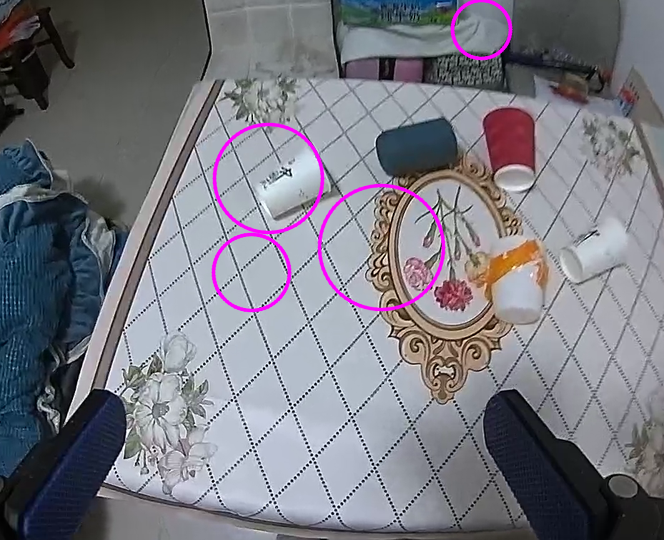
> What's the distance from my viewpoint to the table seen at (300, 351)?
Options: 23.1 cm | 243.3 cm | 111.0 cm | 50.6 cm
50.6 cm
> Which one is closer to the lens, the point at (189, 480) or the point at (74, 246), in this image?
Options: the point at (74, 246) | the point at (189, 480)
the point at (189, 480)
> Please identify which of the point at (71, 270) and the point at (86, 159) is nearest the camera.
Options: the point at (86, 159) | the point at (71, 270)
the point at (71, 270)
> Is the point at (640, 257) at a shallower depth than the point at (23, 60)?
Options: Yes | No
Yes
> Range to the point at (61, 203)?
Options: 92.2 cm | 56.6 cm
92.2 cm
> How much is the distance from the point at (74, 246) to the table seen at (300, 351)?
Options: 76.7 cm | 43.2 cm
76.7 cm
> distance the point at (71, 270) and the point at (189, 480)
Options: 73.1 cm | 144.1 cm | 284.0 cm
73.1 cm
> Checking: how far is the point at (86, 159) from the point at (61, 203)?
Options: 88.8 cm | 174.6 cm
88.8 cm
